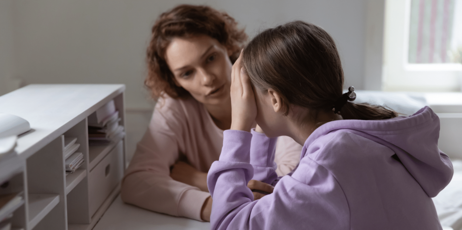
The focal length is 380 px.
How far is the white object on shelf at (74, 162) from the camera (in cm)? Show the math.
Edges: (65, 170), (83, 154)
Real size ≈ 6.0 cm
Size in pixels = √((83 - 65)² + (170 - 154)²) = 24 px
Depth = focal length × real size / size in pixels = 380 × 6.0 / 24 = 95.0 cm
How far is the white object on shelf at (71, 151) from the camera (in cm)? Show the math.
Edges: (64, 157), (79, 144)
Real size ≈ 5.2 cm
Size in pixels = √((79 - 64)² + (157 - 144)²) = 20 px
Depth = focal length × real size / size in pixels = 380 × 5.2 / 20 = 98.8 cm
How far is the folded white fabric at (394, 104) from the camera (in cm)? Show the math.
Edges: (355, 91), (427, 105)
Real size ≈ 30.7 cm
Size in pixels = √((427 - 355)² + (105 - 91)²) = 73 px
Depth = focal length × real size / size in pixels = 380 × 30.7 / 73 = 159.8 cm
